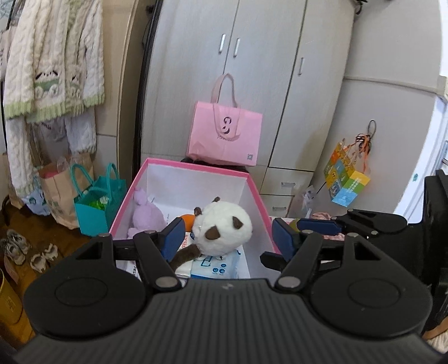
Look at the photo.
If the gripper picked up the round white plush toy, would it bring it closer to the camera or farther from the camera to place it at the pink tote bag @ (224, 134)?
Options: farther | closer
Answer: farther
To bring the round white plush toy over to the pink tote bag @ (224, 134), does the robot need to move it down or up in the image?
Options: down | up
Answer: up
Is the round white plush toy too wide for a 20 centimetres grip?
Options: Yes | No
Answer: No
